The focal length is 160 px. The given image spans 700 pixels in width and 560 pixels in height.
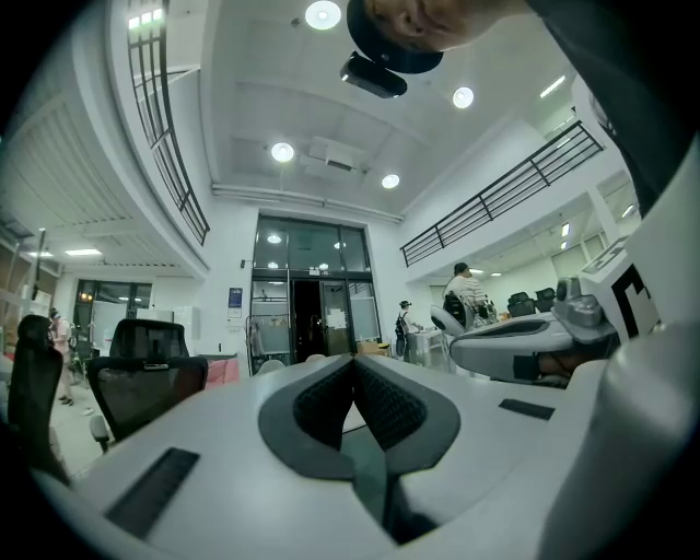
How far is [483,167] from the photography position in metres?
3.23

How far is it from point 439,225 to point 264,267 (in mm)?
5209

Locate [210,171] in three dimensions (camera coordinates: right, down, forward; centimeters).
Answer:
(-354.5, -265.4, 300.4)

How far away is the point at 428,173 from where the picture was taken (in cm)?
480.5

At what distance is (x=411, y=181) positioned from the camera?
5318 millimetres

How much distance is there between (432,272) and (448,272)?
2.384 feet

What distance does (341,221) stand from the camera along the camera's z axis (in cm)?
545.3

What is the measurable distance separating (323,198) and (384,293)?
3.51 meters

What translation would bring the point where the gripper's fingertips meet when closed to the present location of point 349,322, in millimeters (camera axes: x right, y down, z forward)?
(-37, 1293, 4555)

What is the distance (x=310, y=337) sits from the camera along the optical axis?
13.438ft

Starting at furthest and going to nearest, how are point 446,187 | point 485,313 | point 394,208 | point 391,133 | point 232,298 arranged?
point 394,208, point 446,187, point 391,133, point 232,298, point 485,313

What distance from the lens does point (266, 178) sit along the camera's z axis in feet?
14.54

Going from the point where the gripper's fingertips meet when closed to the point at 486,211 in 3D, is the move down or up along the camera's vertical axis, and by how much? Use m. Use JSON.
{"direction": "up", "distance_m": 1.645}

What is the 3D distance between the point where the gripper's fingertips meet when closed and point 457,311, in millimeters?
1812

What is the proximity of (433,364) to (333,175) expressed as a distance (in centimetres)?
565.6

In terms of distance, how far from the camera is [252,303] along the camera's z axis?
3.64 m

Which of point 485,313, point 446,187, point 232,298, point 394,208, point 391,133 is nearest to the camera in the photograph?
point 485,313

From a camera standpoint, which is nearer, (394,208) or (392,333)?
(392,333)

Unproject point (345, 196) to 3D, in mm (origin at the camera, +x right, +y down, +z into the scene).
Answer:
(-192, -2837, 5560)

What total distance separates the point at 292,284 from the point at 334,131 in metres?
4.32

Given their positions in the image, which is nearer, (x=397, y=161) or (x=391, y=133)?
(x=391, y=133)

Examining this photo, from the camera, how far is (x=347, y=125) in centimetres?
347.9

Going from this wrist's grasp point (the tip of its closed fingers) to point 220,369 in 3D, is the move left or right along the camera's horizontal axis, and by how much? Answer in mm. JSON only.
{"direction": "left", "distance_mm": 1394}

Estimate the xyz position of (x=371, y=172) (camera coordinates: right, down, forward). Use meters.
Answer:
(0.697, -3.464, 4.977)

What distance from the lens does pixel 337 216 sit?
526.0cm

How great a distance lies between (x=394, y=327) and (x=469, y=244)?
3.22 metres

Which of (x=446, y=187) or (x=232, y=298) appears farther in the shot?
(x=446, y=187)
